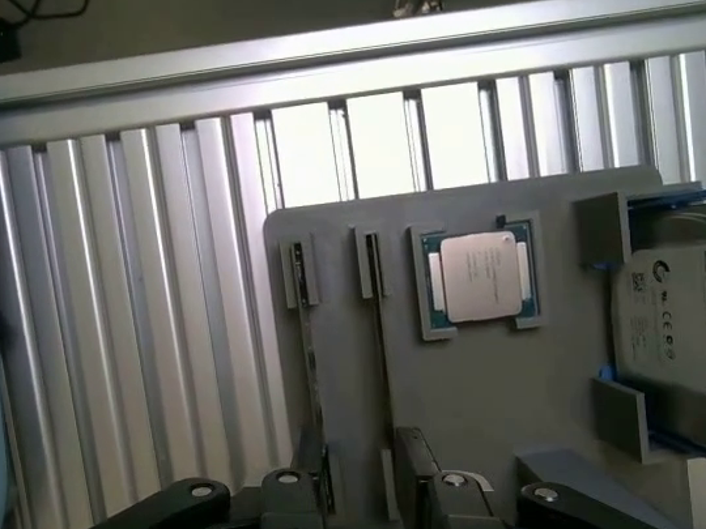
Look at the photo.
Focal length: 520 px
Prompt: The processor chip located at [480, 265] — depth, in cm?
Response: 25.3 cm

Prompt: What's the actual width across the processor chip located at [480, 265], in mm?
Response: 38 mm

